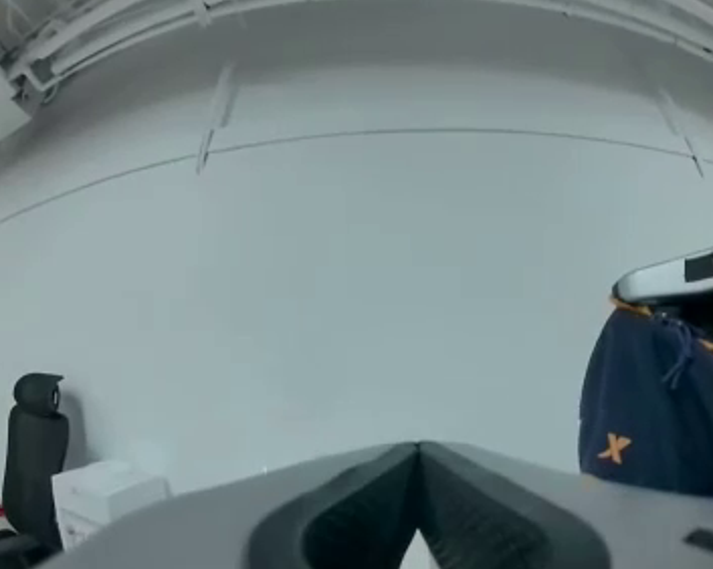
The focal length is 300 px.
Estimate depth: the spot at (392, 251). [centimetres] Estimated at 103.8 cm.
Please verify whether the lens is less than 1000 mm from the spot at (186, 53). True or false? False.
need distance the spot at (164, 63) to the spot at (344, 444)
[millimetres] 2477 mm or so.
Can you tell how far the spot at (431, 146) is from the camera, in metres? About 1.149 m.
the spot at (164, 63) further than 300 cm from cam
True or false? False.
